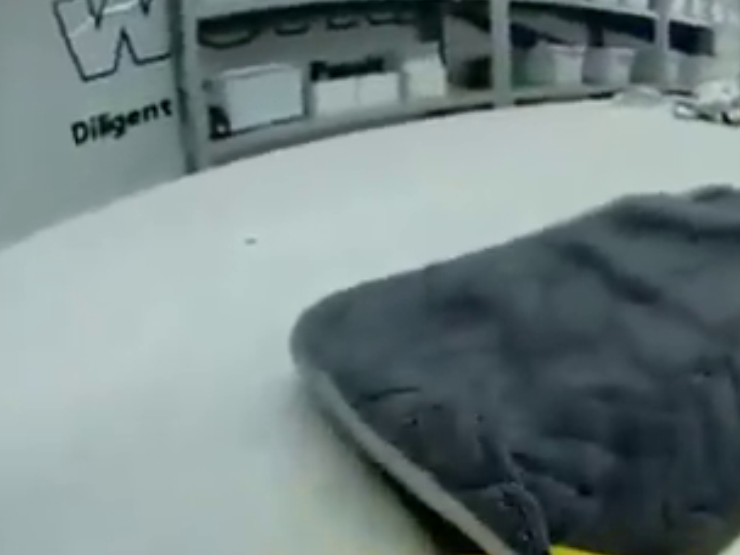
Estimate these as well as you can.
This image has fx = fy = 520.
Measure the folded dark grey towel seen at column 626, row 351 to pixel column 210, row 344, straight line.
About 0.221 metres apart.

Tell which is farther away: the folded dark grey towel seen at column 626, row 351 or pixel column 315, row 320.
Probably pixel column 315, row 320.

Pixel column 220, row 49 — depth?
2.413 metres.

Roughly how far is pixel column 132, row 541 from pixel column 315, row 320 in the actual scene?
I get 0.123 metres.

